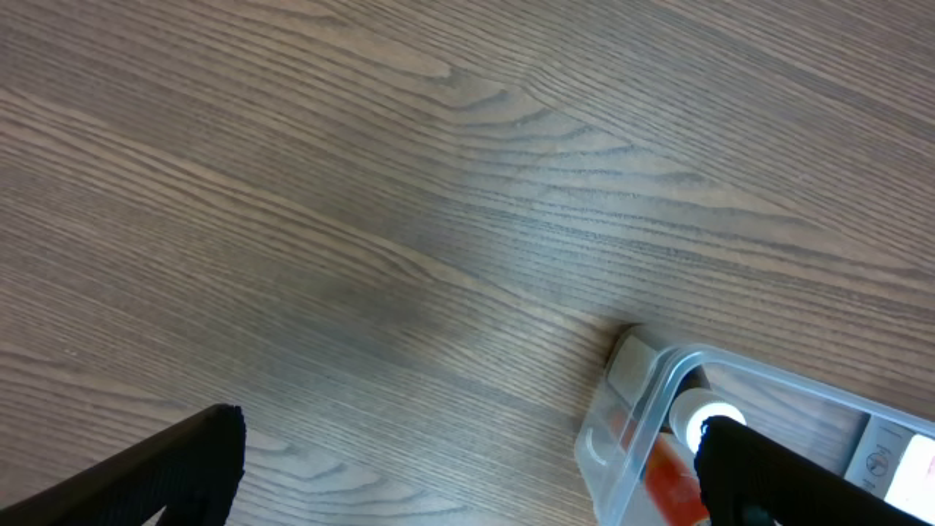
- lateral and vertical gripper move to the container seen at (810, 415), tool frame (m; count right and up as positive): 0.252, -0.182
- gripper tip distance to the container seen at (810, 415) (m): 0.366
